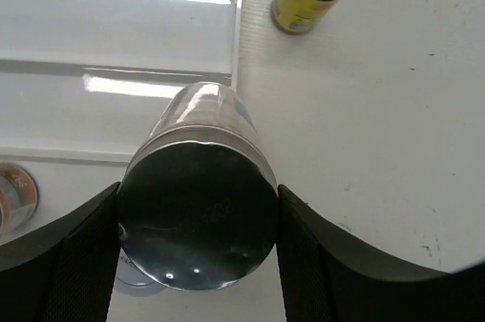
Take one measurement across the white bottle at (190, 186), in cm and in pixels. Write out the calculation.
Actual size ≈ 5.2 cm
Edges: (119, 186), (276, 186)
Size in pixels = 276 − 119 = 157 px
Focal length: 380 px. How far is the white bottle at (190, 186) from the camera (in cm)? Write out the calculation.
Distance = focal length × actual size / size in pixels = 380 × 5.2 / 157 = 12.6 cm
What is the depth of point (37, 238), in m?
0.090
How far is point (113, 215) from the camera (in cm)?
12.7
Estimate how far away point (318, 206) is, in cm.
36.0
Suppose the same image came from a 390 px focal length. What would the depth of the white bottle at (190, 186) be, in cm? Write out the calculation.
Distance = focal length × actual size / size in pixels = 390 × 5.2 / 157 = 12.9 cm
